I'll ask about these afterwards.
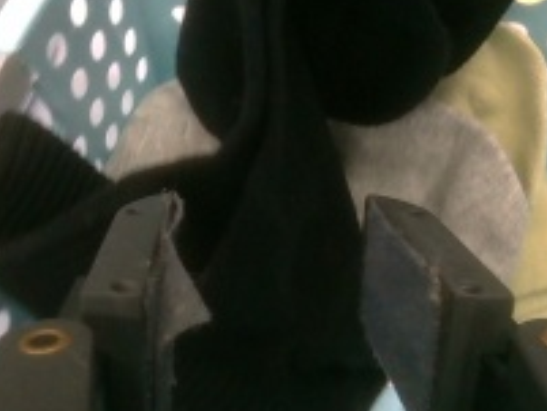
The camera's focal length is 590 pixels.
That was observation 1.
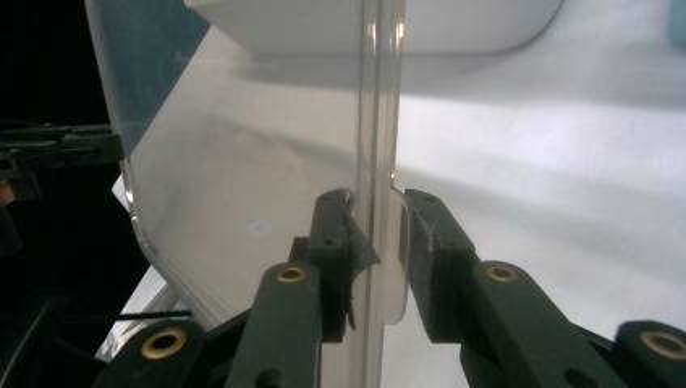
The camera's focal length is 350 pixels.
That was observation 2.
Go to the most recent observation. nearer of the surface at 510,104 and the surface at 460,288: The surface at 460,288
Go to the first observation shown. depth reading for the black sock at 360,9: 152 mm
